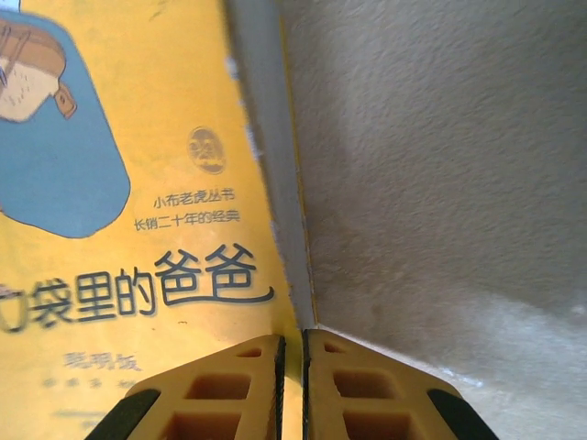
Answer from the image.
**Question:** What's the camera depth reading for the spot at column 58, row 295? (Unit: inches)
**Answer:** 4.2 inches

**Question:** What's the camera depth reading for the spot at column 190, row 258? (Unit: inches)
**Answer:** 3.5 inches

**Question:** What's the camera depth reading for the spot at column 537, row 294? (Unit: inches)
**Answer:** 2.8 inches

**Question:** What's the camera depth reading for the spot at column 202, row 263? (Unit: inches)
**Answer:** 3.4 inches

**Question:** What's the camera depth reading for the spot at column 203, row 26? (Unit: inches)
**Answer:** 2.7 inches

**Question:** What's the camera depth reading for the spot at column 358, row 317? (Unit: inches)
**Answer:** 3.7 inches

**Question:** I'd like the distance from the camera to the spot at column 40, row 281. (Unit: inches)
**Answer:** 4.2 inches

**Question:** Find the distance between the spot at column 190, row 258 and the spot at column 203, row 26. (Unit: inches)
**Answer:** 2.0 inches

